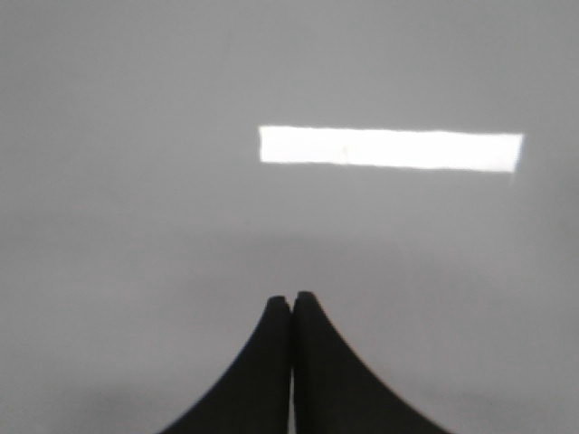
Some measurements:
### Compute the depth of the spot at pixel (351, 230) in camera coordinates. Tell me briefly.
The spot at pixel (351, 230) is at a depth of 0.189m.

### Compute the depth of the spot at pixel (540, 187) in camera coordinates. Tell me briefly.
The spot at pixel (540, 187) is at a depth of 0.190m.

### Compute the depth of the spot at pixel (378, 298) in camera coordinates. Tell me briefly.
The spot at pixel (378, 298) is at a depth of 0.178m.

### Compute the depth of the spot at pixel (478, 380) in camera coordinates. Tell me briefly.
The spot at pixel (478, 380) is at a depth of 0.171m.

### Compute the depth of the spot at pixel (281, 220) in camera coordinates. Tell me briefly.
The spot at pixel (281, 220) is at a depth of 0.194m.

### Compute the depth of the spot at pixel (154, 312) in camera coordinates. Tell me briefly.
The spot at pixel (154, 312) is at a depth of 0.188m.

